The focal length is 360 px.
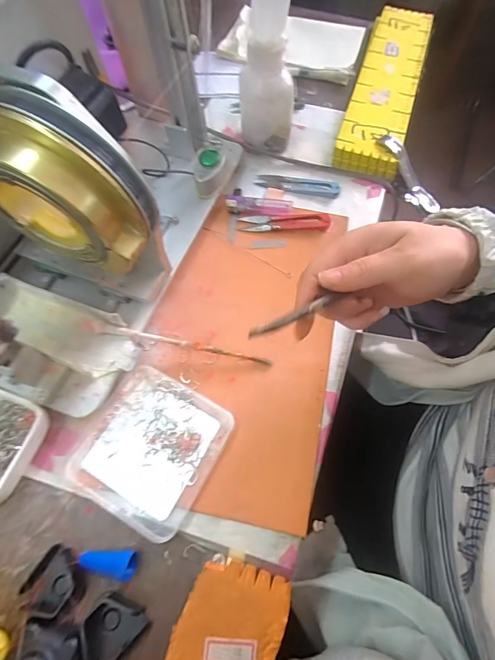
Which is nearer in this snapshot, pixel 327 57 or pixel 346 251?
pixel 346 251

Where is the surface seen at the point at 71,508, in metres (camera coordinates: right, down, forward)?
(-0.138, 0.138, 0.312)

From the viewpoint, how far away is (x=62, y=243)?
0.266 m

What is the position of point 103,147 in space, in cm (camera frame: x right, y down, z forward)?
(-8.2, -10.5, 20.7)

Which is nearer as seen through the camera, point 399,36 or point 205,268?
point 205,268

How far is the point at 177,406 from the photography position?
33.3 centimetres

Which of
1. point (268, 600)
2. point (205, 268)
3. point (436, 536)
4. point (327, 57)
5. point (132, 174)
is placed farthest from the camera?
point (327, 57)

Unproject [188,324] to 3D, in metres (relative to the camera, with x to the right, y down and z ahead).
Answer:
(-0.057, -0.008, 0.365)

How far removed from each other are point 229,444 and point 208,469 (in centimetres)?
2.5

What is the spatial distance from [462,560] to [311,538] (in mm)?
178

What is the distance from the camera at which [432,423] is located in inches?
13.85

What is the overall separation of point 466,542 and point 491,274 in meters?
0.177

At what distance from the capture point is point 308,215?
40.4 centimetres

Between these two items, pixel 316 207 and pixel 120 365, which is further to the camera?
pixel 316 207

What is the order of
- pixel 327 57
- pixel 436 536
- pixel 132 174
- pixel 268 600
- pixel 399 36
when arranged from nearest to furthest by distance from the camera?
pixel 132 174
pixel 268 600
pixel 436 536
pixel 399 36
pixel 327 57

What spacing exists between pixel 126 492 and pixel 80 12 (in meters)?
0.457

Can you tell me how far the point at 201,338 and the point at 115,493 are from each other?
0.144 metres

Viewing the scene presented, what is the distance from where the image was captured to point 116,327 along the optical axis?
33.6cm

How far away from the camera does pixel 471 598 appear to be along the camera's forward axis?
0.217 m

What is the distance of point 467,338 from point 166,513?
274 millimetres

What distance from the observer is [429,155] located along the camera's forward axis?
1.629 m

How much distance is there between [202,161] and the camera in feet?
1.253

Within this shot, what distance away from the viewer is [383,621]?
30.1 centimetres
